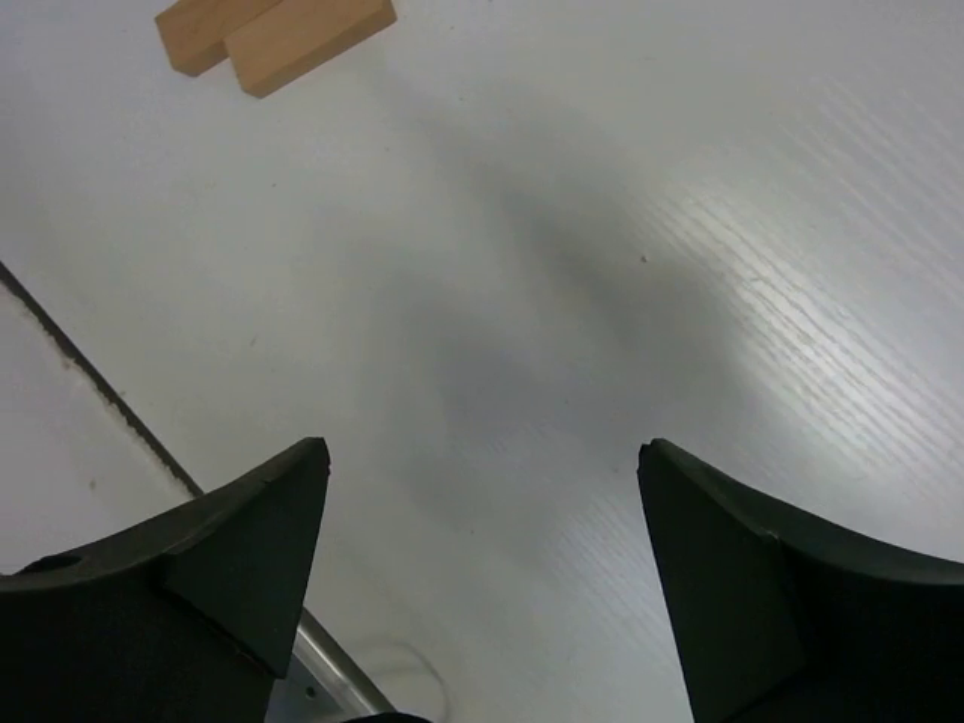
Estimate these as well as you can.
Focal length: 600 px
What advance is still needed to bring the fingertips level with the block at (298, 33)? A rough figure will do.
Around 0.19 m.
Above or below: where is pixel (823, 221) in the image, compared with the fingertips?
Above.
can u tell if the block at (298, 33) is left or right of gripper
Left.
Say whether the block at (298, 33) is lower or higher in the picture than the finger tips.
Higher.
